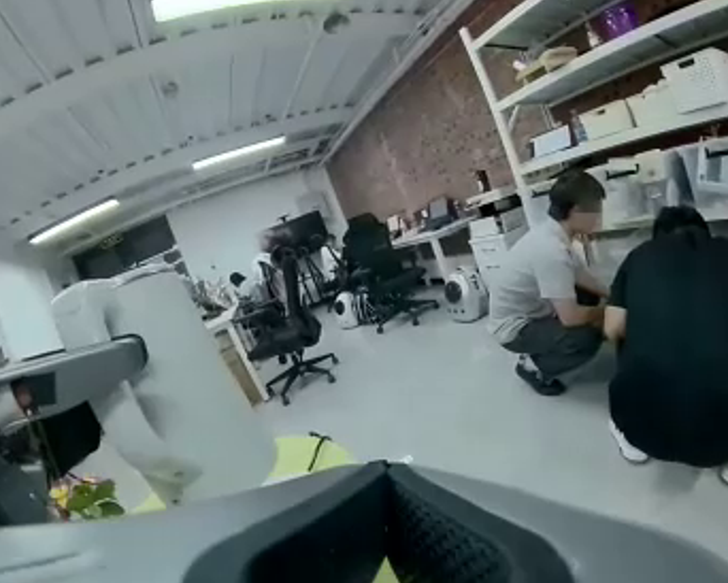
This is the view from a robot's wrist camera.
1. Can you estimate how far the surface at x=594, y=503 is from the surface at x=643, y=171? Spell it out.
One thousand three hundred seventeen millimetres.
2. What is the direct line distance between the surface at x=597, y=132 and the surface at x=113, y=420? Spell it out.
One thousand nine hundred six millimetres.
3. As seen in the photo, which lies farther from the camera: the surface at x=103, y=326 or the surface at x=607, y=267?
The surface at x=607, y=267.
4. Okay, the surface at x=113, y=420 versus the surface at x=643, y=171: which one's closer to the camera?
The surface at x=113, y=420.
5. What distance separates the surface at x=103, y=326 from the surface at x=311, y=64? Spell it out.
Three thousand six hundred seventy-four millimetres.
